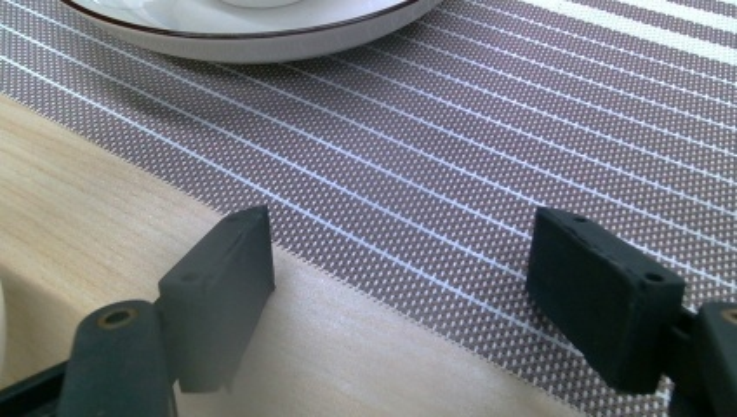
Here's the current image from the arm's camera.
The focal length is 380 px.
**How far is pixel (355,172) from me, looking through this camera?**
4.9 in

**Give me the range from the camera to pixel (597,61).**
6.0 in

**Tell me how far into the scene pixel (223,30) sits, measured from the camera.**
5.8 in

